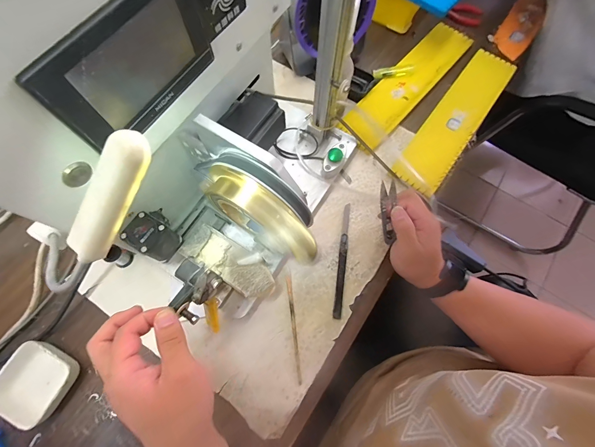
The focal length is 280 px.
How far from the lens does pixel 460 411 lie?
0.923 feet

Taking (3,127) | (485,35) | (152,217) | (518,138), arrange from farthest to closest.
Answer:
(518,138)
(485,35)
(152,217)
(3,127)

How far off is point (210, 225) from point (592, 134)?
0.951 meters

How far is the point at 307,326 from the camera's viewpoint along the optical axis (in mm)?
409

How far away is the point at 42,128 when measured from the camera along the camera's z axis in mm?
182

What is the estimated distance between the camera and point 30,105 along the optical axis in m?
0.171

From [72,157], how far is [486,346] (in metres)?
0.514

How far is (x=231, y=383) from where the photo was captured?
0.383m

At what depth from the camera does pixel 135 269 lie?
0.443m

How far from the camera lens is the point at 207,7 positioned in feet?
0.781

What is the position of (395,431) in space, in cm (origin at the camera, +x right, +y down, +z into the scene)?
(11.2, 24.0, 32.5)

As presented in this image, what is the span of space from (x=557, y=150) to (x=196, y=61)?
94.5 centimetres

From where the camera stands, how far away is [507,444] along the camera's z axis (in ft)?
0.778

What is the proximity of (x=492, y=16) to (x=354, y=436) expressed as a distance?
84.1 centimetres

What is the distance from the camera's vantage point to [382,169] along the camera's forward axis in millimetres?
492

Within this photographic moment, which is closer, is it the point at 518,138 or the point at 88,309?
the point at 88,309

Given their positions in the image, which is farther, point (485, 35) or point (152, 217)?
point (485, 35)

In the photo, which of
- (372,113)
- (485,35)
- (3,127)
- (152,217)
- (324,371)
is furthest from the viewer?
(485,35)

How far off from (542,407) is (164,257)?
42.3cm

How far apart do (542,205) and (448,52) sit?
1.123 meters

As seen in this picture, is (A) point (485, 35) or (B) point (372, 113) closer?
(B) point (372, 113)

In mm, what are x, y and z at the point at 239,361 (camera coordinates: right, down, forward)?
(-81, 192, 393)

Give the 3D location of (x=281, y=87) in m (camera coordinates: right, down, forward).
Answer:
(-0.031, -0.269, 0.561)
